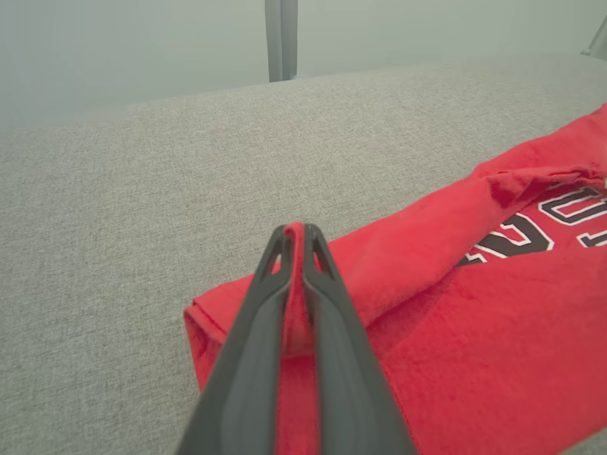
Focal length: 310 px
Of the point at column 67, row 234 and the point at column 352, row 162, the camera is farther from the point at column 352, row 162.
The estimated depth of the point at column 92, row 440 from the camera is 4.7 inches.
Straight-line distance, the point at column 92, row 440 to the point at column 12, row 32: 23.3 inches.
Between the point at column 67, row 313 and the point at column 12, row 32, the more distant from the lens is the point at column 12, row 32.
